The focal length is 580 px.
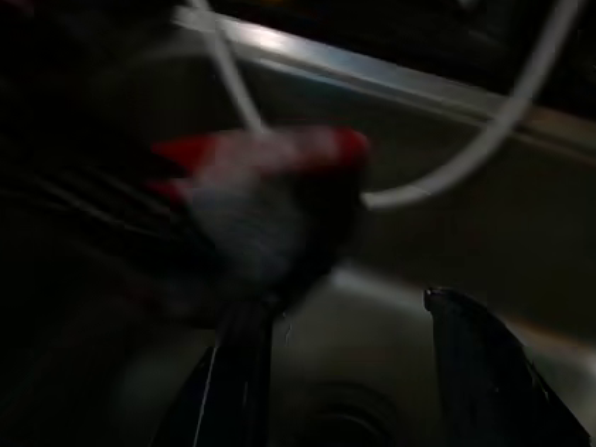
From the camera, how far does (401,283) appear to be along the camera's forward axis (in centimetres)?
49.9

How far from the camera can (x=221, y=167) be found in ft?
0.557

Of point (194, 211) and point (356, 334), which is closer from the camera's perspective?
point (194, 211)

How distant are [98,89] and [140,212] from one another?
0.918ft

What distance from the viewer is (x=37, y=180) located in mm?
159

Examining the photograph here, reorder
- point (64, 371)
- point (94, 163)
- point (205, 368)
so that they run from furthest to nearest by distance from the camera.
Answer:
point (64, 371) > point (94, 163) > point (205, 368)

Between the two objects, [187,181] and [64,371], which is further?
[64,371]

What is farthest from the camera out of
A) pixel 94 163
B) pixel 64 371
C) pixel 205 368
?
pixel 64 371

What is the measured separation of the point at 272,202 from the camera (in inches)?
6.87

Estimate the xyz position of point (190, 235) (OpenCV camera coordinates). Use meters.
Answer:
(-0.032, 0.003, 0.170)

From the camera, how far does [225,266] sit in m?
0.178

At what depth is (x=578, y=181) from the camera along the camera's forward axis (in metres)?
0.415

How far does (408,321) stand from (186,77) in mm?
275

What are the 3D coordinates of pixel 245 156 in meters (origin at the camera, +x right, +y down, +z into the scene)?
(-0.016, -0.021, 0.173)

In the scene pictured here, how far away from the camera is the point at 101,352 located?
0.449m

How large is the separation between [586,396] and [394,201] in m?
0.222

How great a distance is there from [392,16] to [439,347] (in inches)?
16.94

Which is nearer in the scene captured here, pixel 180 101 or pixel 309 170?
pixel 309 170

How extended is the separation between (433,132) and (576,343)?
213 millimetres

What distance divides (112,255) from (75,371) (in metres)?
0.299

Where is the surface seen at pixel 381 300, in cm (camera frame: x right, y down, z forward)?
(7.3, 6.7, 50.1)

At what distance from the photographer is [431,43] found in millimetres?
451

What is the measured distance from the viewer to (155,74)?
0.446 metres
